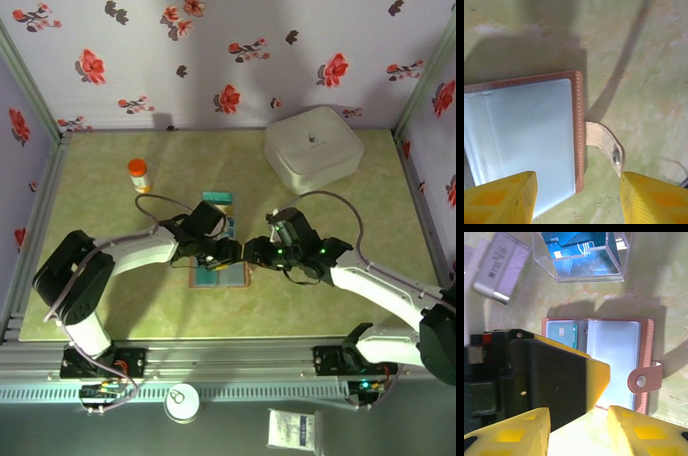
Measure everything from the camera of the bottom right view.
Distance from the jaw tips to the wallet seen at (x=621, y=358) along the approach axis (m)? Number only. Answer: 0.095
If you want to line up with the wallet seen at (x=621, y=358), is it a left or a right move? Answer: right
